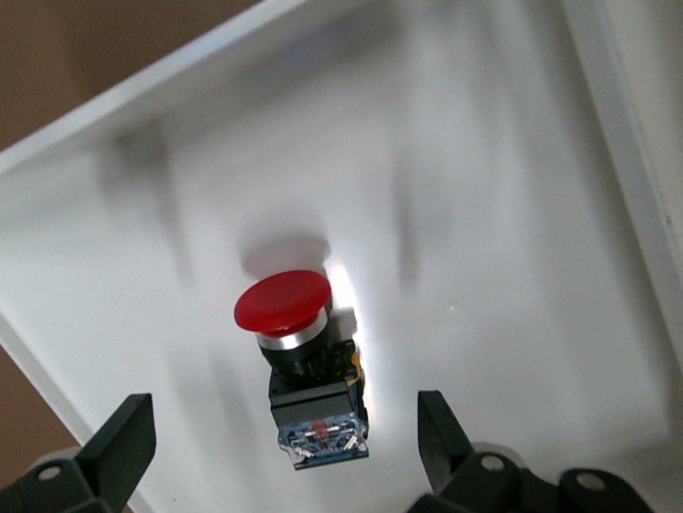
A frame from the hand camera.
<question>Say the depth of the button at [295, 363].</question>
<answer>171 millimeters.</answer>
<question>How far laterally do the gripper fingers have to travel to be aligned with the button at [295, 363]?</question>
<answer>4 millimeters right.</answer>
